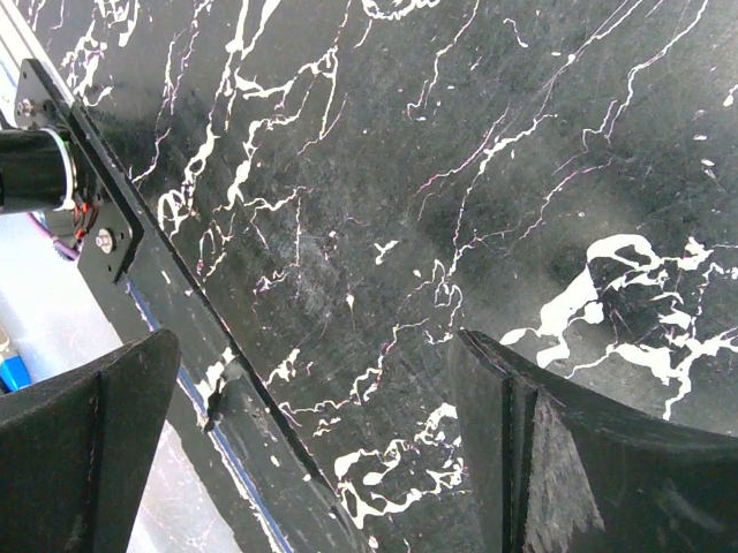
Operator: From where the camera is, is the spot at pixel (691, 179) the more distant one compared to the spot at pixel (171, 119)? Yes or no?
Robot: No.
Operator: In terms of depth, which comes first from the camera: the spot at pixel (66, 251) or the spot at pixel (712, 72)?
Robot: The spot at pixel (712, 72).
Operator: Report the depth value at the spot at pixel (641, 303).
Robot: ~17.6 centimeters.
